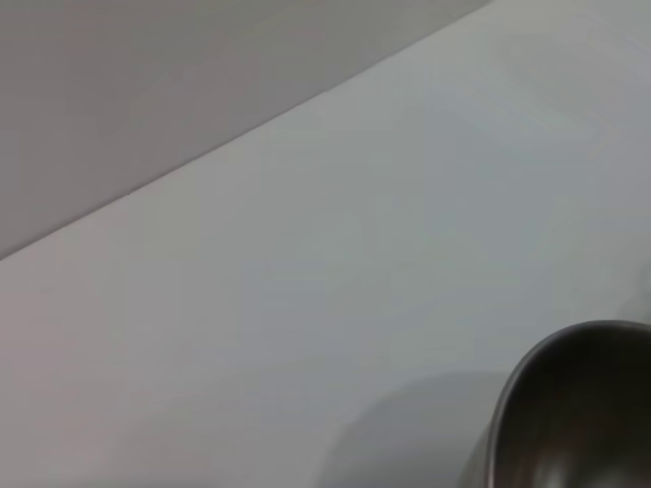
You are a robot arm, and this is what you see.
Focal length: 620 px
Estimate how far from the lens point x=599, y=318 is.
~15.5 inches

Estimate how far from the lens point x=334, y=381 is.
~13.6 inches

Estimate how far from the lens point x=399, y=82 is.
~21.6 inches

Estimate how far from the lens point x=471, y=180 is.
~18.5 inches

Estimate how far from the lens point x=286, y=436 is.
~12.7 inches

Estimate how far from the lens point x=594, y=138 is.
~20.5 inches

